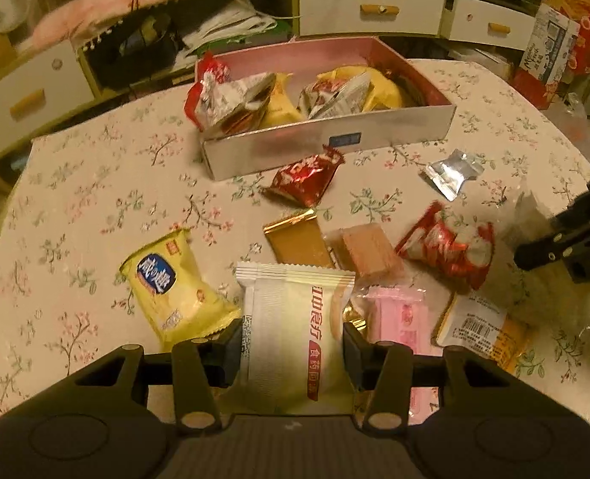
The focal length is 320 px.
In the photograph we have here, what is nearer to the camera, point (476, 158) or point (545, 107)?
point (476, 158)

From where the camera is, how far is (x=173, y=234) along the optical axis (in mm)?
221

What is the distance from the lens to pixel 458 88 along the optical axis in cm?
38.4

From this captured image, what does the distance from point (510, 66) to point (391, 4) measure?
2.148 ft

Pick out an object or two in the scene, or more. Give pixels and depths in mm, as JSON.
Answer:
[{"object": "white packet", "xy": [297, 337], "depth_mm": 138}, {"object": "box", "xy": [273, 146], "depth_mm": 268}, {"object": "pink packet", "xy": [400, 317], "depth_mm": 182}, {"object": "barcode packet", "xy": [479, 326], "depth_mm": 182}]

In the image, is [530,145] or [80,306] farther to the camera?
[530,145]

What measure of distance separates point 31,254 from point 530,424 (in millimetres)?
367

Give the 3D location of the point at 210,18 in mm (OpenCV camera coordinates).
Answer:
(-215, -575, 653)

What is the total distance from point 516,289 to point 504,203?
0.307 ft

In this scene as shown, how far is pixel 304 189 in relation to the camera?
0.248 meters

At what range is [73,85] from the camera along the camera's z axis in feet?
1.906

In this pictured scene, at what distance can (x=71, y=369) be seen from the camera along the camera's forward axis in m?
0.180

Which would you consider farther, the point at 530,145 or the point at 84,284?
the point at 530,145

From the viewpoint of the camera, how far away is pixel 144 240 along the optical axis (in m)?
0.242

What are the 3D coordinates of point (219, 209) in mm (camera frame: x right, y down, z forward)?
(-63, -26, 261)

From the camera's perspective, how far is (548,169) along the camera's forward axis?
29.2cm

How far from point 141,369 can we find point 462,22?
1.128m

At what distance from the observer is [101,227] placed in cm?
25.1
